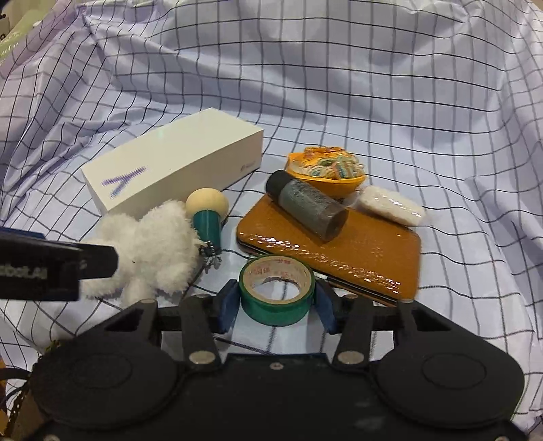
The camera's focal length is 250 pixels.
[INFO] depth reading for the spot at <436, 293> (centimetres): 17.5
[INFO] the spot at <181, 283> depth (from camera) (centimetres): 15.8
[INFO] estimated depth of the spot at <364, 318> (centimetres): 7.6
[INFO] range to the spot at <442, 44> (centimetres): 24.9
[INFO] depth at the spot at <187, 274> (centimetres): 16.0
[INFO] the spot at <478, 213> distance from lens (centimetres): 25.7
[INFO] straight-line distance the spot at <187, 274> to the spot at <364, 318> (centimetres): 12.3
